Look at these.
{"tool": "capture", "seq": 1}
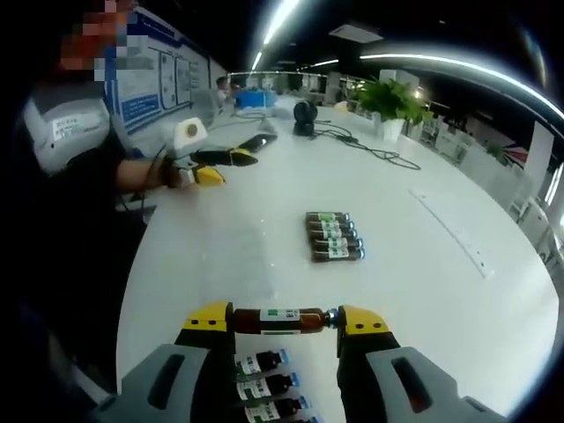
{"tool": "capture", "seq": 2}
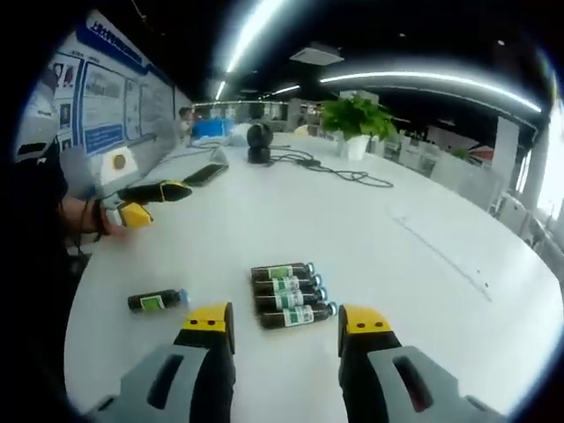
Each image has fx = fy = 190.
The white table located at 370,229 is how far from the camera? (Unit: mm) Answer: Close to 301 mm.
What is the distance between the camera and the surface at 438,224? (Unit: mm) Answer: About 334 mm from the camera.
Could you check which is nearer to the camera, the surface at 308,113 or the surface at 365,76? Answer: The surface at 365,76, it seems.
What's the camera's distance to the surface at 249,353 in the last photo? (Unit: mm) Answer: 122 mm, roughly.
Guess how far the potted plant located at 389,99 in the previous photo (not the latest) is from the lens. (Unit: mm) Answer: 631 mm or so.
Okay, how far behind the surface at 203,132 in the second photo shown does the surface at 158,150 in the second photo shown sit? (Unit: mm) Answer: Roughly 1925 mm farther from the camera.
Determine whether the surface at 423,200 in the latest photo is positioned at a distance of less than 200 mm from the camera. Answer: No.
